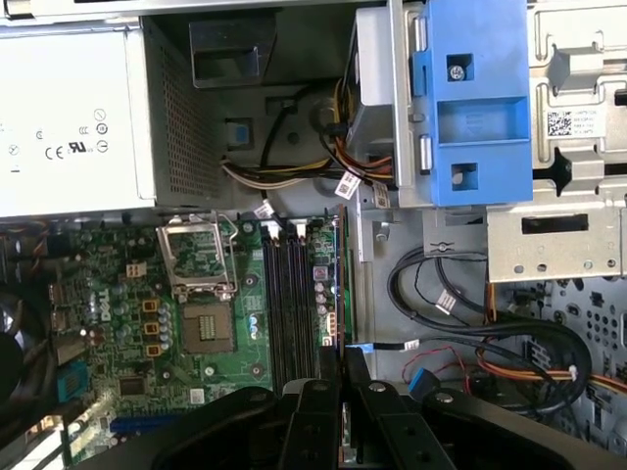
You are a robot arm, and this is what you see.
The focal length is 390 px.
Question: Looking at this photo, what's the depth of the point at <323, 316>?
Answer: Close to 310 millimeters.

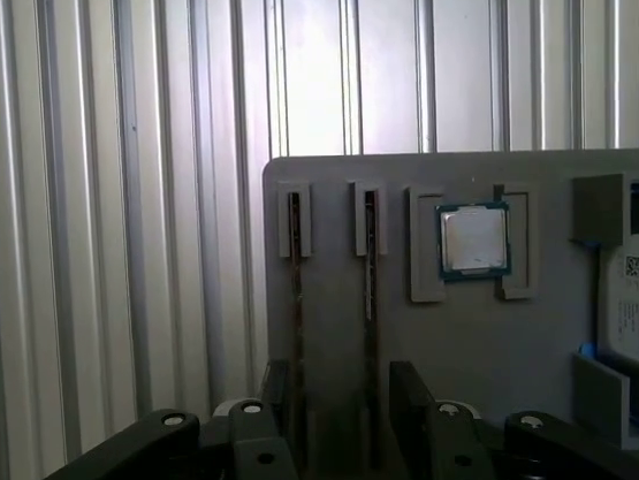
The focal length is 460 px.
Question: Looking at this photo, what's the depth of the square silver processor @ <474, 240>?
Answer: Close to 227 millimeters.

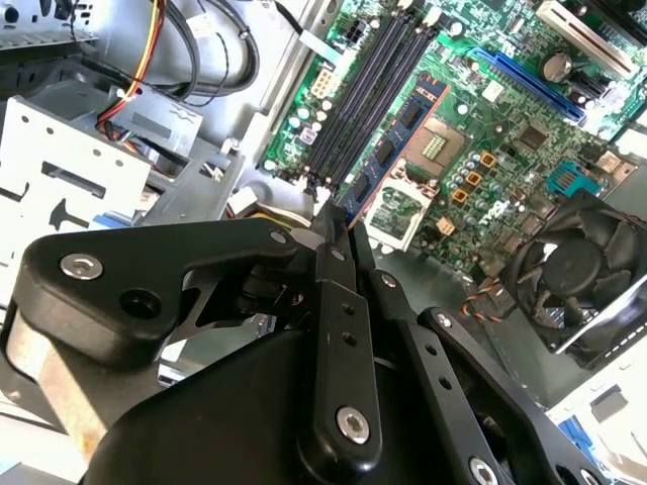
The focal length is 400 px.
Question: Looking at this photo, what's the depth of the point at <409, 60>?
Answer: Close to 291 millimeters.

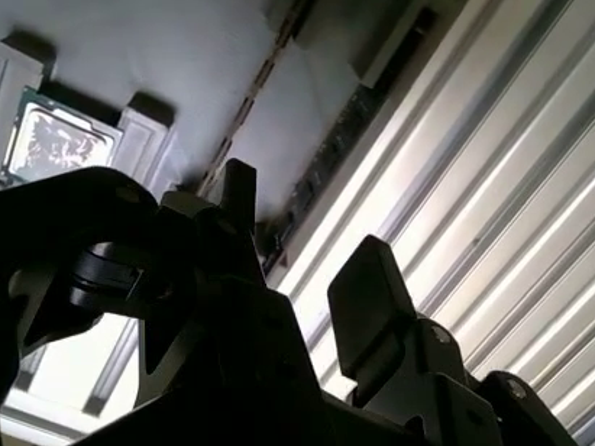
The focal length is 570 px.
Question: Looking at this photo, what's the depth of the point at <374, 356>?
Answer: Close to 127 millimeters.

